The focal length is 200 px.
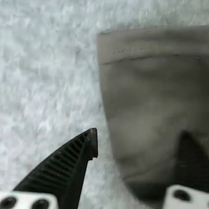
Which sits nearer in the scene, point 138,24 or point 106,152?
point 138,24

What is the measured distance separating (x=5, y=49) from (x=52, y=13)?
41 millimetres

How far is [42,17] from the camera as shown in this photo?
0.429 ft

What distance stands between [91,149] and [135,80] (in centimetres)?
5.4

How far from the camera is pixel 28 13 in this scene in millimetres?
129

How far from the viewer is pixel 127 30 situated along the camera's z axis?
0.133 m

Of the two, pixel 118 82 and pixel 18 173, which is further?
pixel 18 173

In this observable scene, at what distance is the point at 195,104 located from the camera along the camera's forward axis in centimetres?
13.5

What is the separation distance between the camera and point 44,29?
0.438 feet

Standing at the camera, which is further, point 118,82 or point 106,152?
point 106,152

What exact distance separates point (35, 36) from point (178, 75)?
10.0 centimetres

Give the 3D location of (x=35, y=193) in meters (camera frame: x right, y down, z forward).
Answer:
(-0.026, 0.034, 0.077)

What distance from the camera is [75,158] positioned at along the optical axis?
103mm

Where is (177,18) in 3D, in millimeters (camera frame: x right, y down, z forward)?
(50, -58, 134)

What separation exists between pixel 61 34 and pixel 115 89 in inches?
2.09

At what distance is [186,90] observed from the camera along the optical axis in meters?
0.133

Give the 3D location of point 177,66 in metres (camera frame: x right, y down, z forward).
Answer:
(0.048, -0.025, 0.130)

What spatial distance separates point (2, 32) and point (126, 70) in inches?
3.42

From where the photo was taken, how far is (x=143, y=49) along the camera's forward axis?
0.129 meters

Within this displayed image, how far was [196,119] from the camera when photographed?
0.135 metres

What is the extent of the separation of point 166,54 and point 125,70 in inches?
1.12
